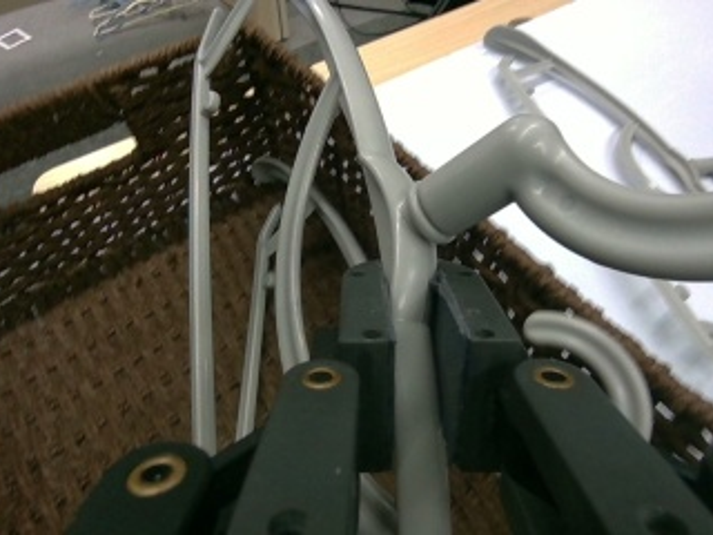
closer to camera: the basket at <30, 302> or the table at <676, 67>?
(A) the table (B) the basket
Answer: (B)
How far does the spot at pixel <431, 90> lie from the point of view of this shot?
(A) 174 inches (B) 18 inches (C) 81 inches (D) 38 inches
Answer: (B)
I need to know which of the spot at pixel <23, 393> and the spot at pixel <669, 27> is farther from the camera.
(A) the spot at pixel <669, 27> (B) the spot at pixel <23, 393>
Answer: (A)
